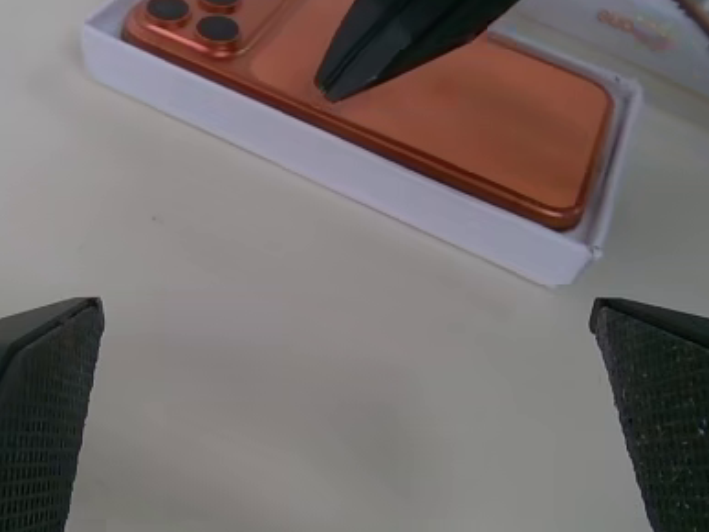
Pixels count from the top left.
Q1. For this image, determine the depth of pixel (636, 310). (Unit: mm) Answer in a sentence.
A1. In camera coordinates, pixel (636, 310) has a depth of 98mm.

Q2. How far are the shallow white box at (319, 164) and pixel (442, 312) from each other (mm)? Answer in a sentence.
A2. The 3D distance between the shallow white box at (319, 164) and pixel (442, 312) comes to 59mm.

Q3. So how far away from us is the shallow white box at (319, 164) in this picture (mm)? Answer in a sentence.
A3. The picture puts the shallow white box at (319, 164) at a depth of 225mm.

Q4. Give the 3D distance separating pixel (248, 35) and pixel (224, 112). (Unit: mm) Answer in a sentence.
A4. The distance of pixel (248, 35) from pixel (224, 112) is about 26mm.

